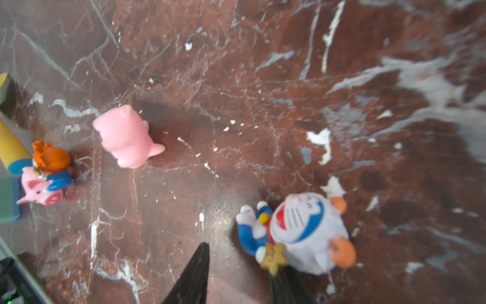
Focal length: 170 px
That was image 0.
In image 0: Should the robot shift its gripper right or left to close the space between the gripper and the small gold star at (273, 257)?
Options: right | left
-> right
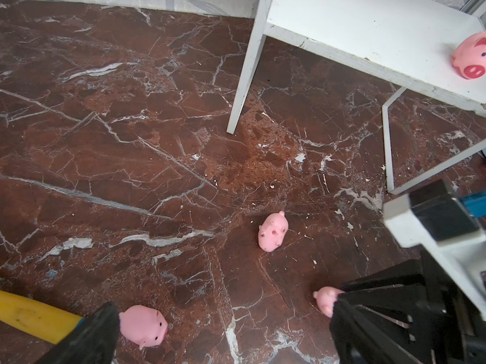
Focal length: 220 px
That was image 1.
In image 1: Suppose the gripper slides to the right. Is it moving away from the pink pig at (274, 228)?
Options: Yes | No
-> No
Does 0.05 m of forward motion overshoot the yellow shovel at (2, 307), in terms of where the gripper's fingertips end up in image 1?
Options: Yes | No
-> No
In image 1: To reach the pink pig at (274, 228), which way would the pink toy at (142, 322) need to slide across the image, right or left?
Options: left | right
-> right
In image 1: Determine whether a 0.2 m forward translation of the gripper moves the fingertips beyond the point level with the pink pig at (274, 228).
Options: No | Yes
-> Yes
